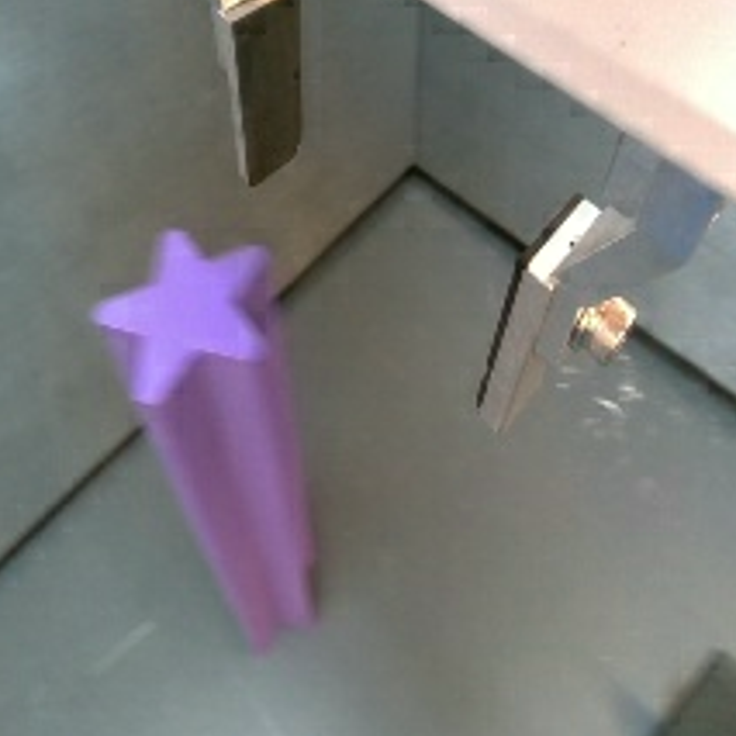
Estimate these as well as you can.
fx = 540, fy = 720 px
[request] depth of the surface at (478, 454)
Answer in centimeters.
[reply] Close to 28.7 cm.
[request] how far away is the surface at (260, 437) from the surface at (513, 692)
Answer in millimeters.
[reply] That's roughly 154 mm.
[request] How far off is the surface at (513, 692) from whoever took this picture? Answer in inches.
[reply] Around 9.2 in.
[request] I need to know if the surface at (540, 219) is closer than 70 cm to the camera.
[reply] yep
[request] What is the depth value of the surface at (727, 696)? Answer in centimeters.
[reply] The surface at (727, 696) sits about 20.4 cm away.
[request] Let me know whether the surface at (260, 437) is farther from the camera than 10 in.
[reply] nope
